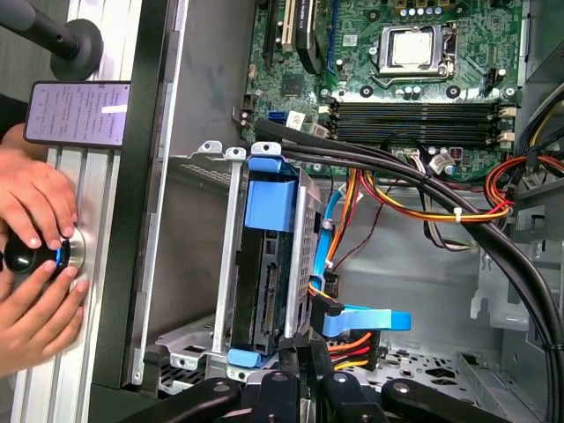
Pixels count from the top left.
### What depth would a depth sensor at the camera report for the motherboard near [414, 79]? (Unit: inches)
12.3

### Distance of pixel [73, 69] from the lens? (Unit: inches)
16.9

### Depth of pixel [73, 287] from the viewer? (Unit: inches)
15.5

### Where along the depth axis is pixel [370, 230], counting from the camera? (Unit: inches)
13.0

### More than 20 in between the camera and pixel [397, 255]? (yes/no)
No

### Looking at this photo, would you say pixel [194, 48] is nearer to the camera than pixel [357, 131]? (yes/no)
Yes

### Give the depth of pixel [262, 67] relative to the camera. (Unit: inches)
13.9

